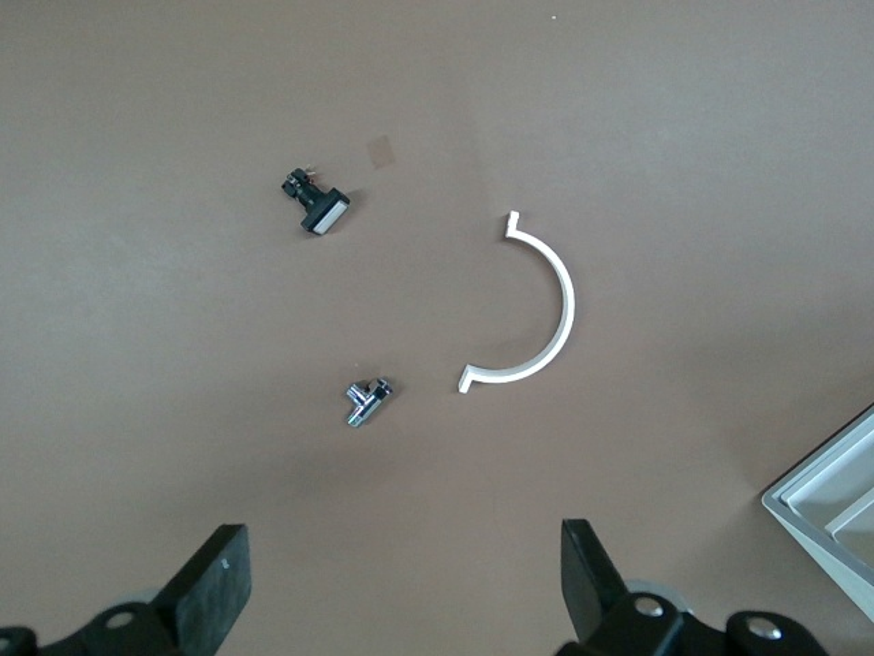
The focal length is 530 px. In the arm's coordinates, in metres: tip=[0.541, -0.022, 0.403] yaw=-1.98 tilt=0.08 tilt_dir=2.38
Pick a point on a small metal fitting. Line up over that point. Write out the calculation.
Small metal fitting: pixel (369, 399)
Where the gripper would land: (442, 328)
Error right in the picture ≈ -0.079 m
Error up in the picture ≈ -0.072 m
Picture right, in the arm's axes = (cos(yaw), sin(yaw)) = (cos(-1.98), sin(-1.98)) = (-0.398, -0.917)
Picture up, in the arm's axes = (-sin(yaw), cos(yaw)) = (0.917, -0.398)
Move = error right × picture right + error up × picture up = -0.079 × (-0.398, -0.917) + (-0.072) × (0.917, -0.398) = (-0.035, 0.101) m
New position = tip + move = (0.541, -0.022) + (-0.035, 0.101) = (0.506, 0.079) m
Length of the move = √((-0.035)² + 0.101²) = 0.107 m
Lined up already (within 0.02 m)? 0.107 ≥ 0.02, so no
